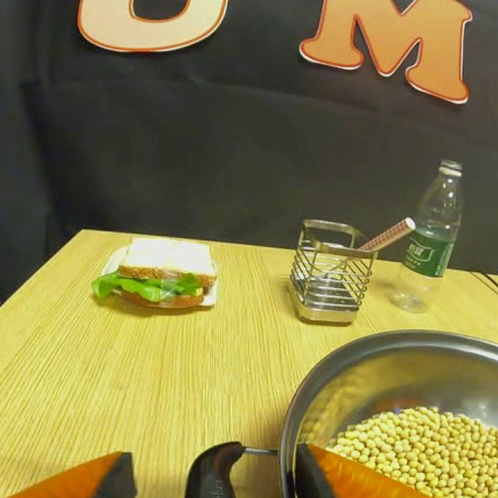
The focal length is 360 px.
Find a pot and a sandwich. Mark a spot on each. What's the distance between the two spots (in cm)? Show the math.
Pot: pixel (462, 375), depth ≈ 23.1 cm
Sandwich: pixel (163, 278), depth ≈ 37.9 cm
Gap in the image plane ≈ 26.6 cm
Depth gap = 37.9 − 23.1 = 14.8 cm
Straight-line distance = √(gap in the image plane² + depth gap²) = √(26.6² + 14.8²) = 30.4 cm
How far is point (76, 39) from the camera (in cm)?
51.0
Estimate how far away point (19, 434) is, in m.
0.208
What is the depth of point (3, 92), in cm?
53.5
